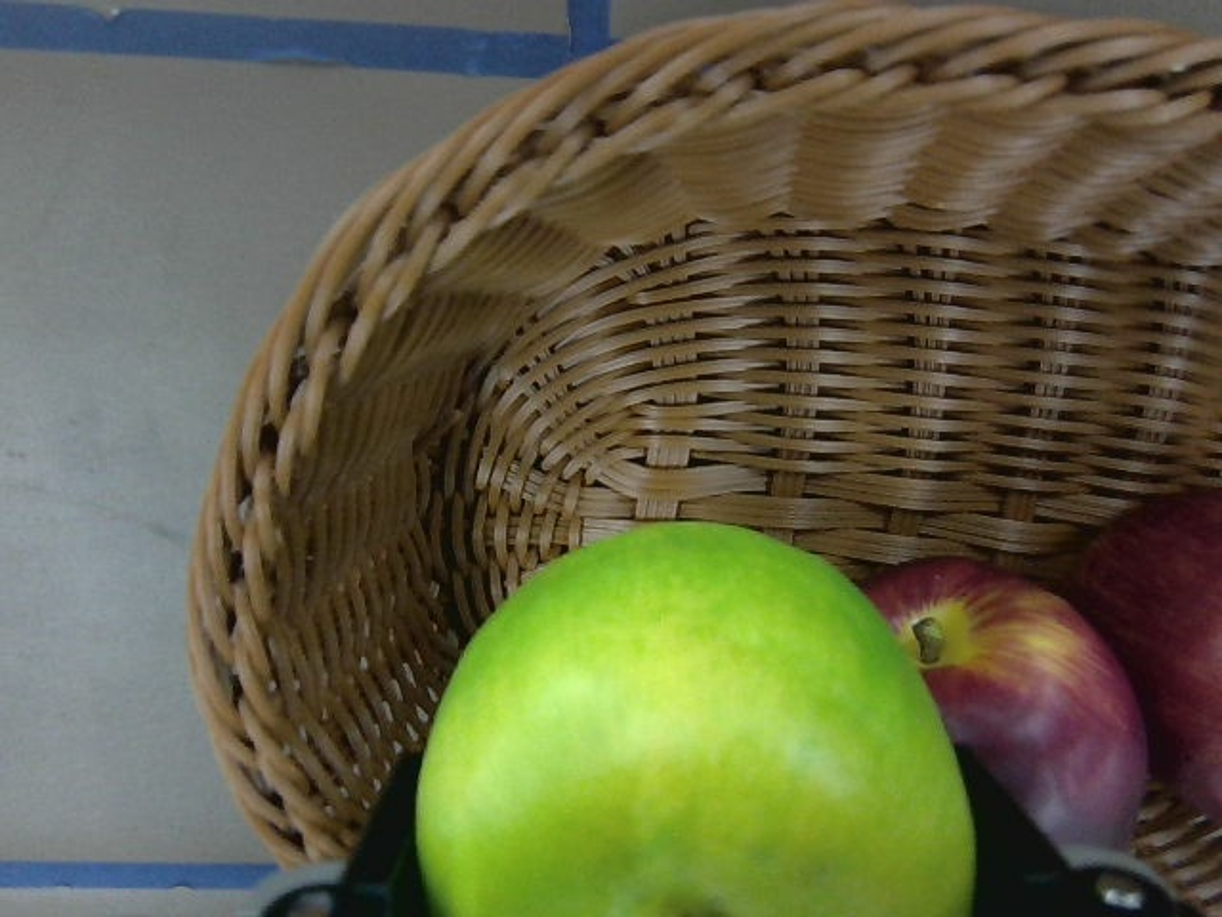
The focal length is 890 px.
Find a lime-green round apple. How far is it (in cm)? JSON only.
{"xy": [684, 726], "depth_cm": 11.0}
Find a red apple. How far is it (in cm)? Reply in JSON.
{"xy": [1033, 692], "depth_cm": 18.5}
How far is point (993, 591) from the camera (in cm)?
20.4
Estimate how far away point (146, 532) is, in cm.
23.5
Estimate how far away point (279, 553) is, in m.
0.171
